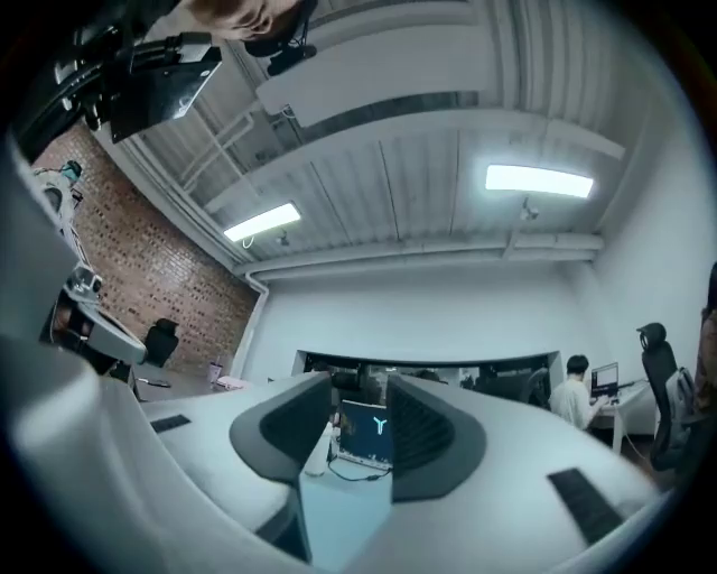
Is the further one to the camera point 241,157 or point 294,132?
point 241,157

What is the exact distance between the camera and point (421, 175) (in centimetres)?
142.8

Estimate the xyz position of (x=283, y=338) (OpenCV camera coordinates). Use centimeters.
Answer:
(-109.5, 78.4, 229.5)

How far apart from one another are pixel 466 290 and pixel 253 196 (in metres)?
2.855

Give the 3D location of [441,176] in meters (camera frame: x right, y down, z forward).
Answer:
(0.818, -1.063, 1.394)

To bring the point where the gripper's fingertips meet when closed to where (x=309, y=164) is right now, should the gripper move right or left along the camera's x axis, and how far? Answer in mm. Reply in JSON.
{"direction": "left", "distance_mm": 477}

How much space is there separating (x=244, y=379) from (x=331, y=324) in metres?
1.617

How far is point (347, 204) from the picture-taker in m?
1.829

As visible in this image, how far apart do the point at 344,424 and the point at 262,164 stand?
2087 millimetres

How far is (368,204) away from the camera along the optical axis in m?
1.805

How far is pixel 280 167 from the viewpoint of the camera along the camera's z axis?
1221mm

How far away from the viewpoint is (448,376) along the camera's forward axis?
1.649 meters

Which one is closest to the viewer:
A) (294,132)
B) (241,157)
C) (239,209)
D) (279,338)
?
(294,132)

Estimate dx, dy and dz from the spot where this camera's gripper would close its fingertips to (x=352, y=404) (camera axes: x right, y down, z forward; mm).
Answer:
(-19, 440, 504)

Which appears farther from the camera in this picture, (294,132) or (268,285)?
(268,285)

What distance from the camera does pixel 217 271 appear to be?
2.158m

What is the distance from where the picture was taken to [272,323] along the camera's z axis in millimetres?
2473

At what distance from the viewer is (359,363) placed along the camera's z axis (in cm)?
200.3

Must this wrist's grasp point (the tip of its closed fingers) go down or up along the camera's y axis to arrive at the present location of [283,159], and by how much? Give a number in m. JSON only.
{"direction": "up", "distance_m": 1.106}

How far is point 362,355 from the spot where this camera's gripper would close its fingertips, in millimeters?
1986

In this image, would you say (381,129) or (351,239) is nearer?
(381,129)

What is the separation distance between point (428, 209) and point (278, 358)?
2737mm

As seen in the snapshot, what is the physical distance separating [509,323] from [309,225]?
9.077ft

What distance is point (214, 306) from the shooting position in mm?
2070

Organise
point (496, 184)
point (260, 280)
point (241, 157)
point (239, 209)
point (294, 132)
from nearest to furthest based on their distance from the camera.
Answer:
point (496, 184) < point (294, 132) < point (241, 157) < point (239, 209) < point (260, 280)

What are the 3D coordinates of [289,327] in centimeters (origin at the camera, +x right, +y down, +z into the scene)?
(-102.6, 64.3, 236.1)

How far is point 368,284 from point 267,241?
5.564ft
